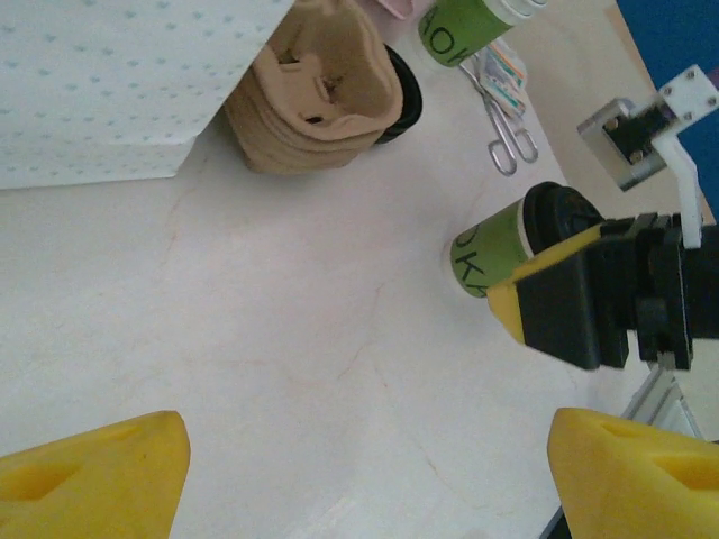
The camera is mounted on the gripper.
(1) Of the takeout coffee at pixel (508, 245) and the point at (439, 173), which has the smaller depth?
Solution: takeout coffee at pixel (508, 245)
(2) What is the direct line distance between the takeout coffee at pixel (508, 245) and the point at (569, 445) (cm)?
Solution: 28.4
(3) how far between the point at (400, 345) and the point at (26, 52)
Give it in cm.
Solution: 29.4
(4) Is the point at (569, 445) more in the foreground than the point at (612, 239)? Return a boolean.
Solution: true
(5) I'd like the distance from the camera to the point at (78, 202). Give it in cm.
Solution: 25.3
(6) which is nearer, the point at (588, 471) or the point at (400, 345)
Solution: point at (588, 471)
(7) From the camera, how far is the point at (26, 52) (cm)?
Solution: 15.3
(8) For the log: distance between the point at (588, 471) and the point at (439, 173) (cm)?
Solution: 40.9
